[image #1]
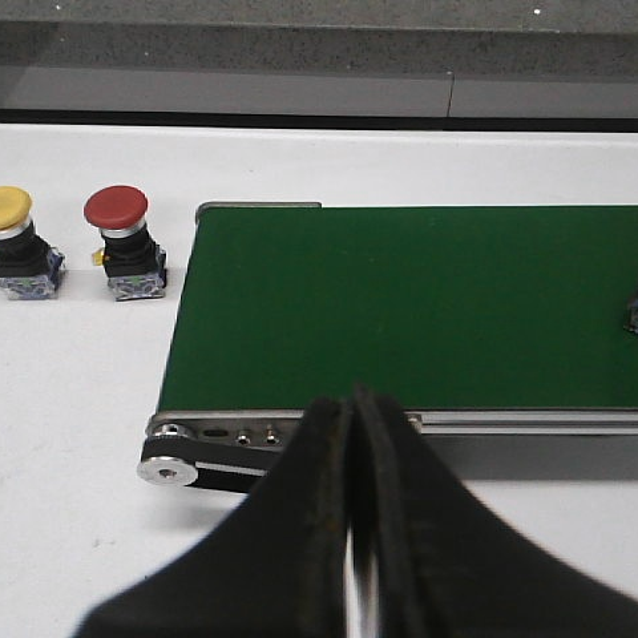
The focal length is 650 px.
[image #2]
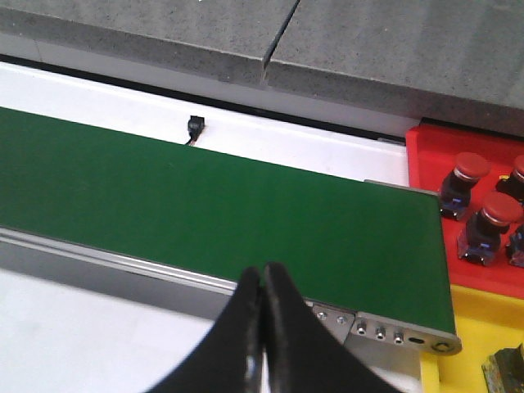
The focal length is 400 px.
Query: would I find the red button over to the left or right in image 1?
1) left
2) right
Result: 1
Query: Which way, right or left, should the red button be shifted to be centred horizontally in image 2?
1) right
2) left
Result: 2
